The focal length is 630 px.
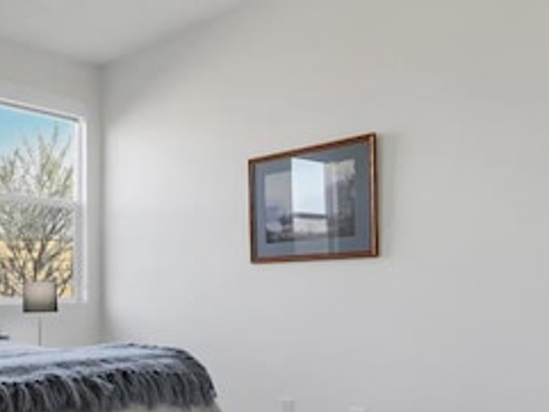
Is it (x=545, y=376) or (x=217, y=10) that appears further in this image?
(x=217, y=10)

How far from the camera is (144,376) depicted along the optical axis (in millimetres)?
2051

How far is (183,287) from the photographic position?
3.95 meters

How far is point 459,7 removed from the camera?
317cm

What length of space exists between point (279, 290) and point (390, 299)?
617 millimetres

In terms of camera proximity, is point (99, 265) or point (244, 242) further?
point (99, 265)

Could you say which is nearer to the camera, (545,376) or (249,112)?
(545,376)

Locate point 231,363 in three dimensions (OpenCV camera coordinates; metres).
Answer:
(-0.26, 0.91, 3.67)

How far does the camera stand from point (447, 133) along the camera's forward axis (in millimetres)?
3136

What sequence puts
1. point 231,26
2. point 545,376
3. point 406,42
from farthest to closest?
point 231,26 → point 406,42 → point 545,376

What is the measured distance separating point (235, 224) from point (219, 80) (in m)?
0.86

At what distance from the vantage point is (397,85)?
130 inches

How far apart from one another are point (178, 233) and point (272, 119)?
0.92 m

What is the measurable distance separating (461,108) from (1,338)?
7.85 feet

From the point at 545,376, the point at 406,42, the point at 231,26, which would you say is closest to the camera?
the point at 545,376

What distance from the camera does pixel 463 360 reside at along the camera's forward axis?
2.98 metres

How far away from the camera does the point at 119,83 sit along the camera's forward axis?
14.5 ft

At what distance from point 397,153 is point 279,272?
84 cm

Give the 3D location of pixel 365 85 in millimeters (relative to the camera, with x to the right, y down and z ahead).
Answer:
(386, -560, 3381)

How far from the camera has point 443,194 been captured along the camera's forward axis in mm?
3122

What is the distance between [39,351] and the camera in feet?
7.26

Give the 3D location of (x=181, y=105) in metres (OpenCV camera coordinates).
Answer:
(-0.61, -0.62, 4.07)

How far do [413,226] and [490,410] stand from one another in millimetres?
854
